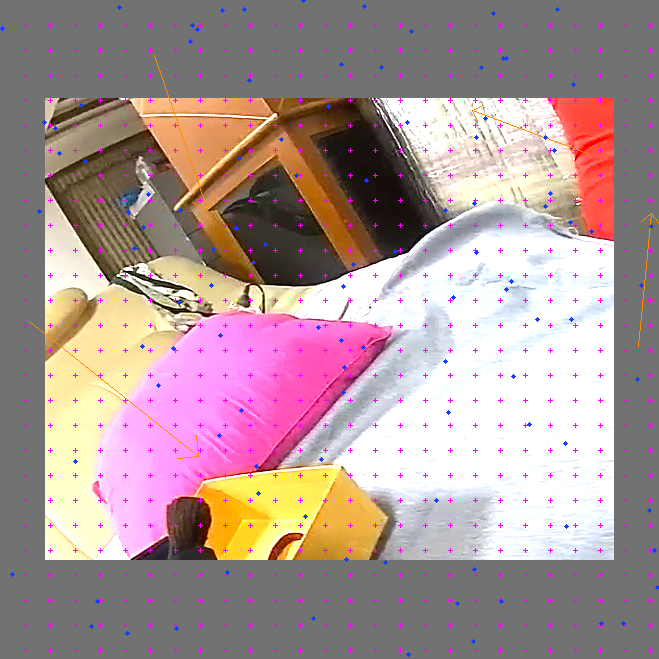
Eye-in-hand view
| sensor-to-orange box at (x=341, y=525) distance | 302 millimeters. |
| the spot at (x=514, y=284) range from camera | 562 millimeters. |
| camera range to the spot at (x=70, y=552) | 634 millimeters. |
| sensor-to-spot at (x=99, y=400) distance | 820 millimeters. |
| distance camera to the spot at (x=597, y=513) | 239 millimeters. |
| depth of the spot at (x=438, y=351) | 566 millimeters. |
